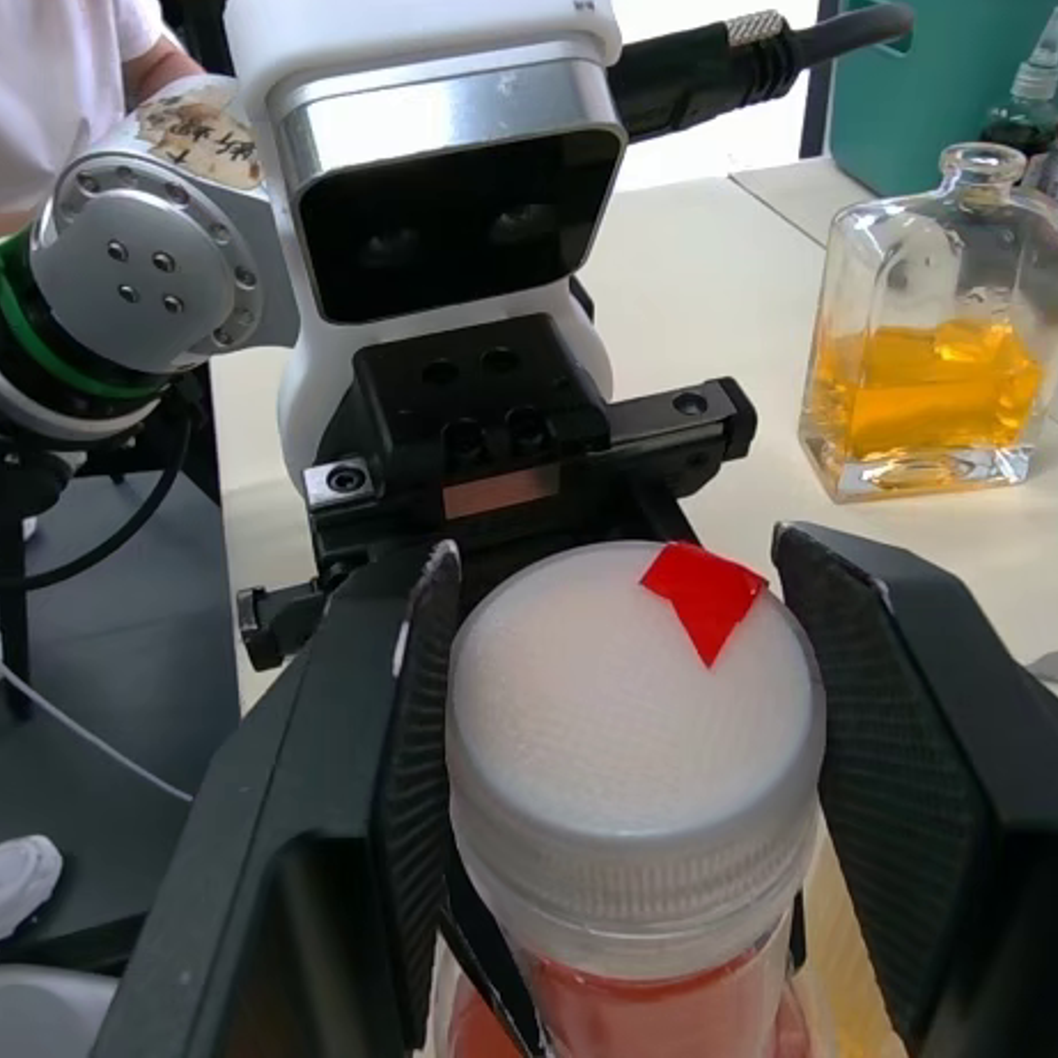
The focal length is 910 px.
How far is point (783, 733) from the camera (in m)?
0.08
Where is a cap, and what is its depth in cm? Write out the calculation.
Position in the image: (627, 703)
Opposite edges: (635, 542), (635, 976)
Apparent span = 976 - 542 = 434 px
True span ~ 4.2 cm
Depth = focal length * true span / apparent span = 910 * 4.2 / 434 = 8.8 cm
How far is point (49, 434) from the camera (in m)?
0.27
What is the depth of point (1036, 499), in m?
0.40
